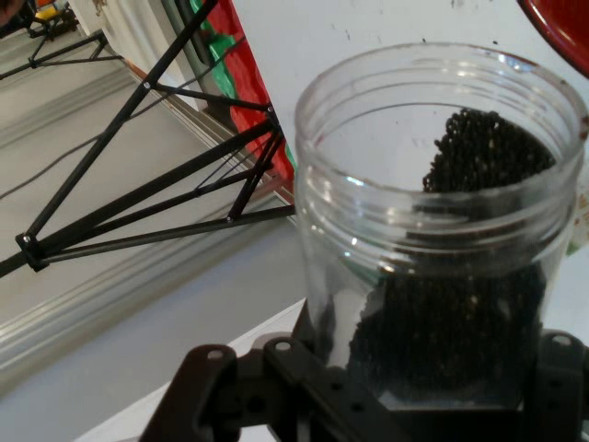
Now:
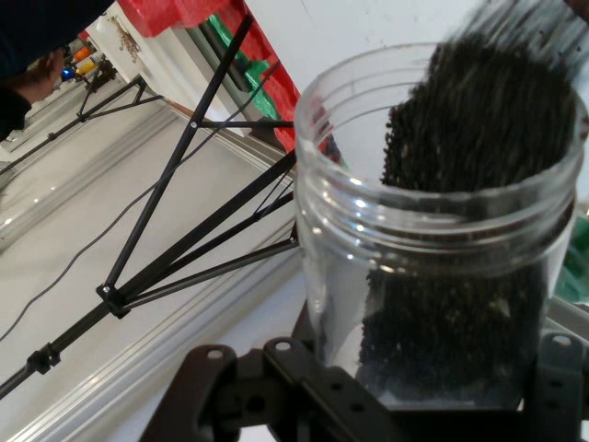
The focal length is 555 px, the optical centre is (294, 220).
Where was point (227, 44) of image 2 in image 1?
[195, 11]
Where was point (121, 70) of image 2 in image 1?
[82, 22]
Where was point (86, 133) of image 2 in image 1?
[36, 81]
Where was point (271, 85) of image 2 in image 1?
[234, 62]
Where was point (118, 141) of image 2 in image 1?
[67, 94]
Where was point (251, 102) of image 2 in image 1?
[210, 74]
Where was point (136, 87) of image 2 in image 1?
[96, 42]
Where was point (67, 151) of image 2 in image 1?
[11, 95]
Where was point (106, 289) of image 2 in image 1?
[26, 239]
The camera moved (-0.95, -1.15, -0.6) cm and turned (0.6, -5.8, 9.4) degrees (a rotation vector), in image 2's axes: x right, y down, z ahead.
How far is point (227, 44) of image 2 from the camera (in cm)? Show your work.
In image 1: (195, 11)
Lens distortion: small
Corrected for the turn = (195, 11) rotated by (-0.6, 5.8, -9.4) degrees = (221, 35)
Disparity in y = 35 - 44 = -9 px, too small to triangulate
Estimated depth ≈ 107.7 cm
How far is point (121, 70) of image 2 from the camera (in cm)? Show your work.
In image 1: (82, 22)
Lens distortion: small
Corrected for the turn = (82, 22) rotated by (-0.6, 5.8, -9.4) degrees = (117, 67)
Disparity in x = 117 - 121 = -4 px, too small to triangulate
Estimated depth ≈ 219.6 cm
